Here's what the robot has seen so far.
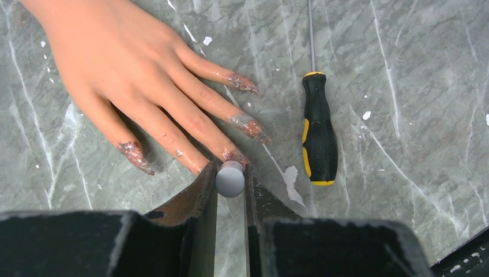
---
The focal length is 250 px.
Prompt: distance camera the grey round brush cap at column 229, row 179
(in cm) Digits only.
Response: 12

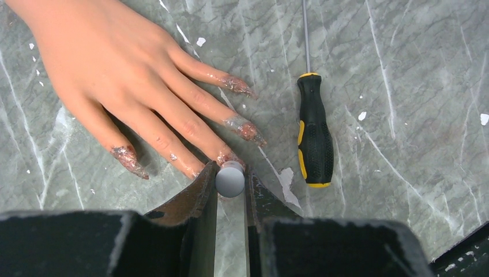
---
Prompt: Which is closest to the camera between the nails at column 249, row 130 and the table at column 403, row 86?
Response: nails

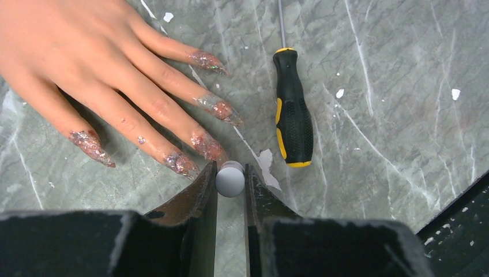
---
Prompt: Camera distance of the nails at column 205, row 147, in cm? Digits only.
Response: 16

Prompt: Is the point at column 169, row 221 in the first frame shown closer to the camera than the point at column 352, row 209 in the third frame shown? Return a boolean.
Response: true

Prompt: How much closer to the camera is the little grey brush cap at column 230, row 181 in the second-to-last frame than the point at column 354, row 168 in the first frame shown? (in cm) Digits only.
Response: 8

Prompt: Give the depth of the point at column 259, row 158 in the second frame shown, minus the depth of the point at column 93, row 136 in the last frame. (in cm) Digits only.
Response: 4

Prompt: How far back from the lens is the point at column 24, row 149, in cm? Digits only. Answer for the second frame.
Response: 19

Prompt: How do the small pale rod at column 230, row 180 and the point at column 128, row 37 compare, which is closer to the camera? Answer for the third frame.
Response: small pale rod at column 230, row 180

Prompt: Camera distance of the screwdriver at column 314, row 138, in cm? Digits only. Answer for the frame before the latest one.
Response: 18

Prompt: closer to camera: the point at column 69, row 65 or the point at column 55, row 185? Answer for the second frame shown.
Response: point at column 69, row 65

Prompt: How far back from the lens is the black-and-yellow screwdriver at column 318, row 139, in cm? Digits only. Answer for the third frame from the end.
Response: 18

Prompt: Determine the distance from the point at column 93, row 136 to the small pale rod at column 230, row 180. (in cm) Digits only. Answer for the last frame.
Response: 10

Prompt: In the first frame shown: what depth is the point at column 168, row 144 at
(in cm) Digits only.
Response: 17

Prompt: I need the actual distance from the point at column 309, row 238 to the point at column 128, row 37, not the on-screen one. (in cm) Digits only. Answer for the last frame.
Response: 17

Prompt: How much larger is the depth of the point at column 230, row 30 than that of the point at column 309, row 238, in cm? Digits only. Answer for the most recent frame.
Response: 15

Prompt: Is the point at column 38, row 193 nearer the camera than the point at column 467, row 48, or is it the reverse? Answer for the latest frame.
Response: point at column 38, row 193

